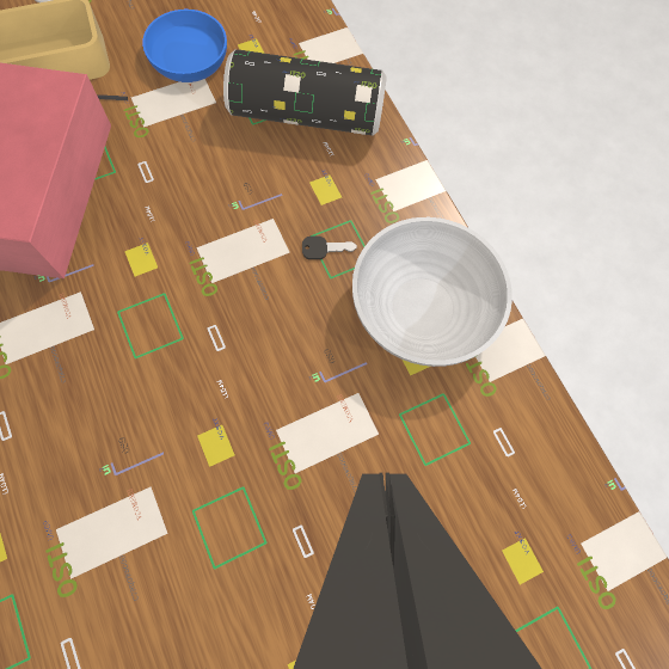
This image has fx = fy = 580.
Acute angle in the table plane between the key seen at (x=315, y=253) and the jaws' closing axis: 3°
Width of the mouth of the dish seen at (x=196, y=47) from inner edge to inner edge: 72 mm
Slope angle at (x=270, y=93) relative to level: 51°
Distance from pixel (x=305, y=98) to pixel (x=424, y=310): 201 mm
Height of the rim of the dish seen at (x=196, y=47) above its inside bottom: 13 mm
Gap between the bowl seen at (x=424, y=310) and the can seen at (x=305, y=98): 99 mm
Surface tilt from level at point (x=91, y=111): 90°
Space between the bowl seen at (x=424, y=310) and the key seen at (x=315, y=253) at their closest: 29 mm
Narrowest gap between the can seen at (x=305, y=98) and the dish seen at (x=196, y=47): 21 mm
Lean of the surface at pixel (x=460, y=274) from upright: 51°
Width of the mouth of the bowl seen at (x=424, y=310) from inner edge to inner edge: 113 mm
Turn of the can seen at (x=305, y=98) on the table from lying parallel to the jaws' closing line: 7°
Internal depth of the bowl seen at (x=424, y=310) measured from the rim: 38 mm
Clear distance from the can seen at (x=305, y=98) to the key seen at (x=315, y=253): 99 mm
